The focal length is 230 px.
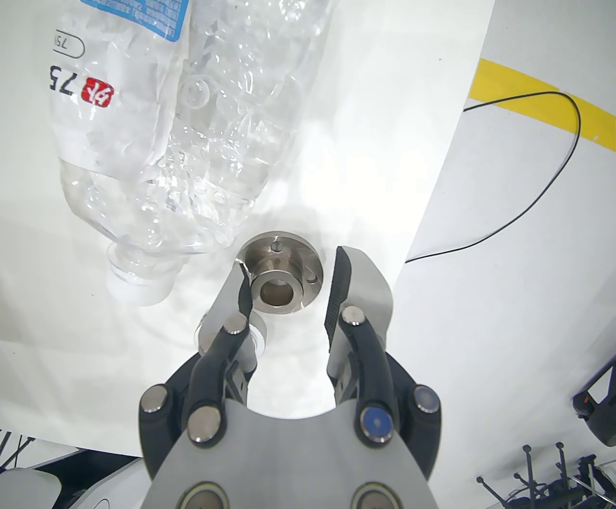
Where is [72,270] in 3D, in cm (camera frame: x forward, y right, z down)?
(14.2, -14.5, 1.0)

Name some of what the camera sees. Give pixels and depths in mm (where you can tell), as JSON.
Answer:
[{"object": "round metal flange", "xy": [284, 253], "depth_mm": 124}, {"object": "crinkled clear bottle", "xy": [159, 120]}, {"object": "white bench", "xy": [361, 144], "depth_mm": 113}]

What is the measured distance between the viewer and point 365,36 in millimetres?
92

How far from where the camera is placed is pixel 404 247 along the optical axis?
14.2 centimetres

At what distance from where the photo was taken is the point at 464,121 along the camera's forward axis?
592 mm

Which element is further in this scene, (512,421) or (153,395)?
(512,421)

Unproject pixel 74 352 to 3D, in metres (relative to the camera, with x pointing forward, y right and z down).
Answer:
(0.180, -0.183, 0.079)

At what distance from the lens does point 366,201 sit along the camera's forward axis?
4.99 inches

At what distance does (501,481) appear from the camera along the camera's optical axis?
5.583 feet

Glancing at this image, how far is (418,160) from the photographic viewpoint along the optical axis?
0.384 ft

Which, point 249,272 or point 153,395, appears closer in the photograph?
point 153,395

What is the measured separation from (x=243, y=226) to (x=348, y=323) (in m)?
0.079

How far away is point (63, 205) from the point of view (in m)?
0.121

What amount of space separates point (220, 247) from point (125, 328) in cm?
12.3

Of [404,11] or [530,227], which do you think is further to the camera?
[530,227]

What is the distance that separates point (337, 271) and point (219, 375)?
0.064 meters

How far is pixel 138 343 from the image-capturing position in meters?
0.177

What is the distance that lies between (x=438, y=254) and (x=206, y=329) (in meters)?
0.838
